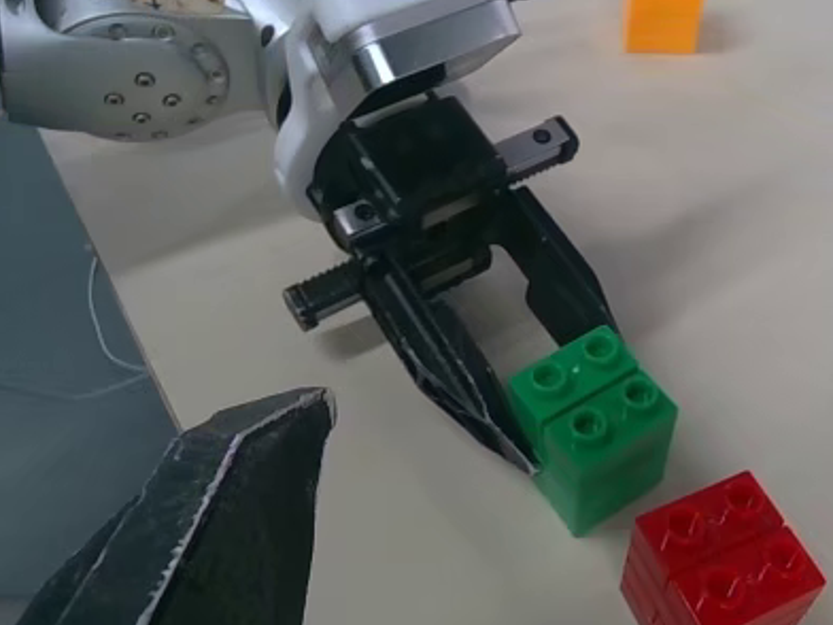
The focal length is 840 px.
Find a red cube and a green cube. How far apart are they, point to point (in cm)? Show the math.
Red cube: at (723, 581), depth ≈ 18.2 cm
Green cube: at (596, 415), depth ≈ 20.5 cm
Offset across the image ≈ 4.3 cm
Depth offset = 20.5 − 18.2 = 2.3 cm
Straight-line distance = √(offset across the image² + depth offset²) = √(4.3² + 2.3²) = 4.9 cm
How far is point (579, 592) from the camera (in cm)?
21.3
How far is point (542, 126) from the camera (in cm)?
25.0
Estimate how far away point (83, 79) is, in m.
0.248
